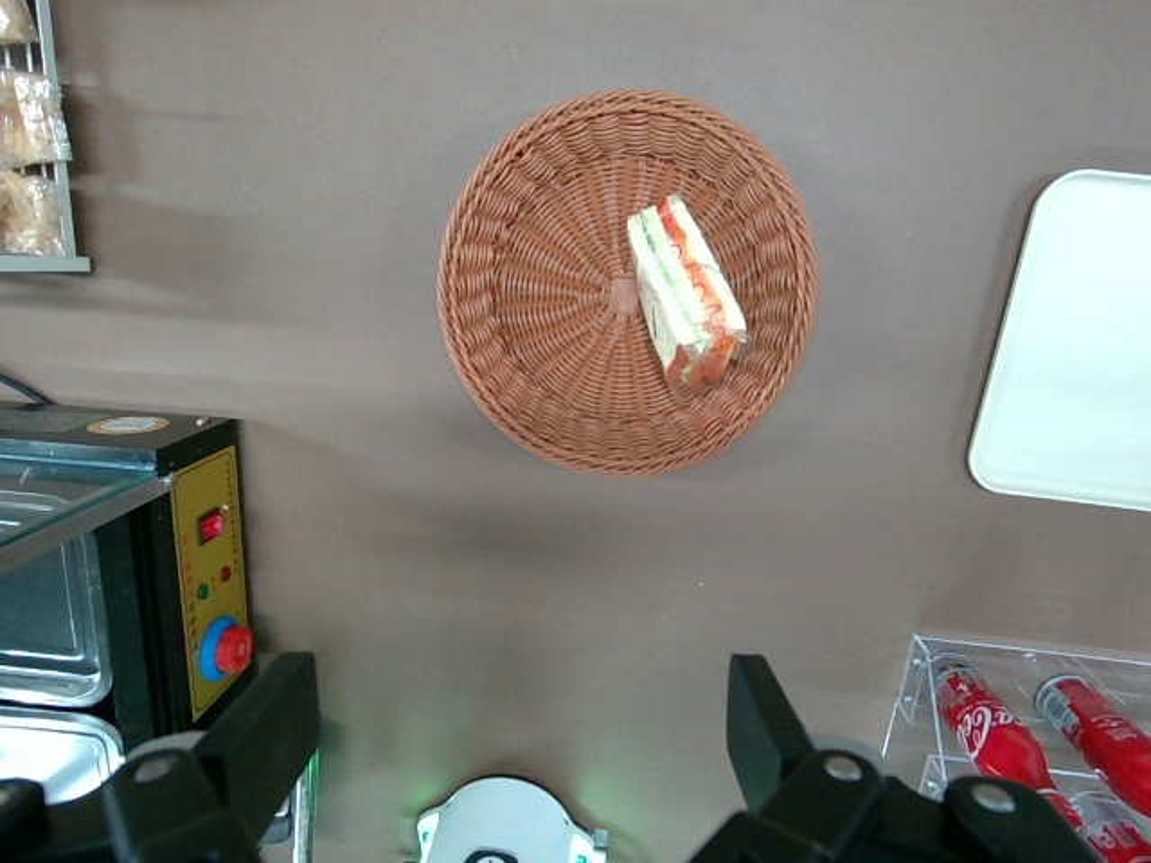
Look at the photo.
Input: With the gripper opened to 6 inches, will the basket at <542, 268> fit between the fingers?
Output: no
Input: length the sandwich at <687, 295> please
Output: Based on the photo, the length of the sandwich at <687, 295> is estimated at 5.7 inches.
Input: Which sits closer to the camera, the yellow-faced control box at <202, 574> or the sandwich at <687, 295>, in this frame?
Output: Of the yellow-faced control box at <202, 574> and the sandwich at <687, 295>, the camera is closer to the sandwich.
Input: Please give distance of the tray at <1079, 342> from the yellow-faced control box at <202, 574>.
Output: The Euclidean distance from the tray at <1079, 342> to the yellow-faced control box at <202, 574> measures 30.1 inches.
